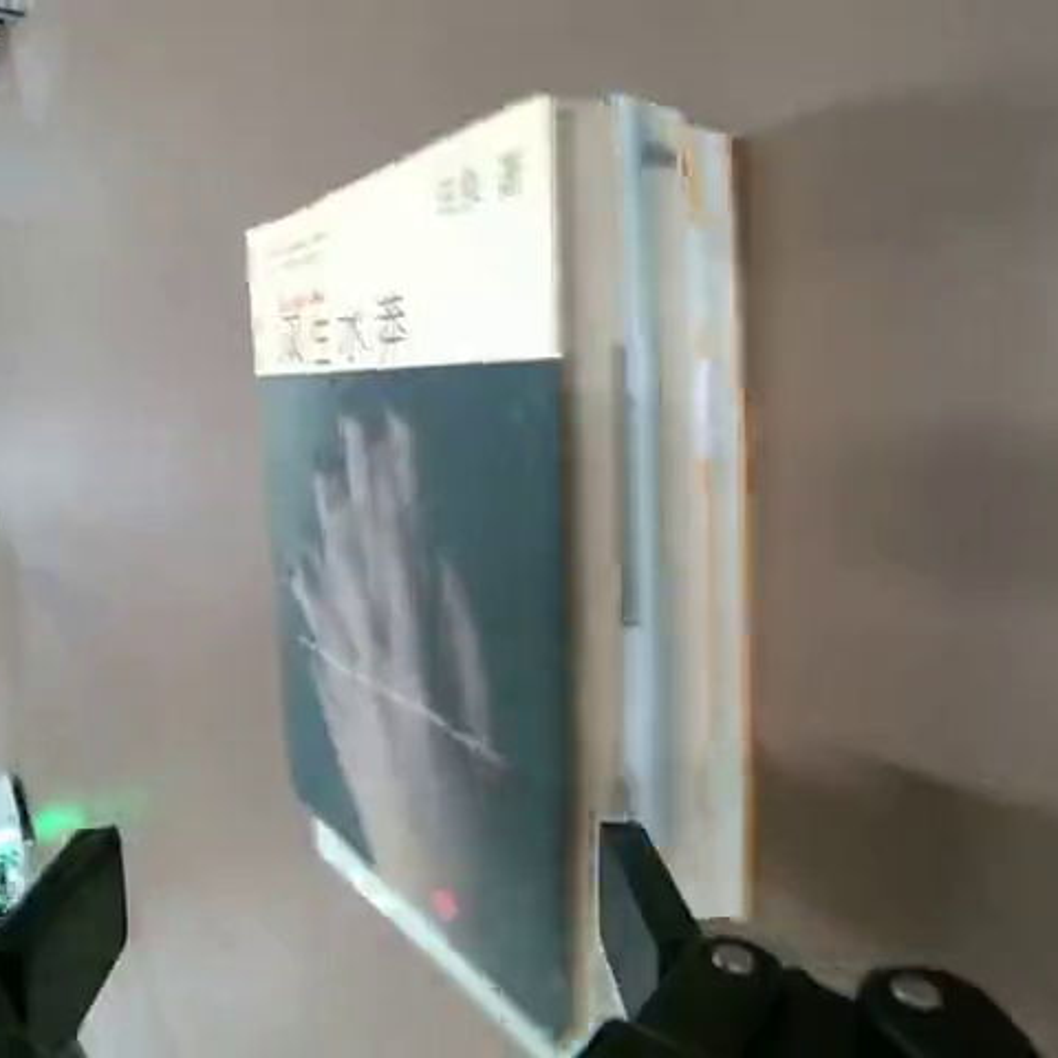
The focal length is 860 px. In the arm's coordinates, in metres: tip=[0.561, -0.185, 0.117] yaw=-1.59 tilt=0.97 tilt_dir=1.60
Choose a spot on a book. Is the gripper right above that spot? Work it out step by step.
Book: at (503, 505)
Going straight down, the gripper lands at: (602, 752)
Gap right in the image ~ -0.020 m
Gap up in the image ~ 0.055 m
Image right, in the arm's axes = (cos(yaw), sin(yaw)) = (cos(-1.59), sin(-1.59)) = (-0.019, -1.000)
Image up, in the arm's axes = (-sin(yaw), cos(yaw)) = (1.000, -0.019)
Move = gap right * image right + gap up * image up = -0.020 * (-0.019, -1.000) + 0.055 * (1.000, -0.019) = (0.055, 0.019) m
New position = tip + move = (0.561, -0.185) + (0.055, 0.019) = (0.616, -0.166) m
Distance to move = sqrt(0.055**2 + 0.019**2) = 0.058 m
Lined up (within 0.02 m)? 0.058 >= 0.02, so no
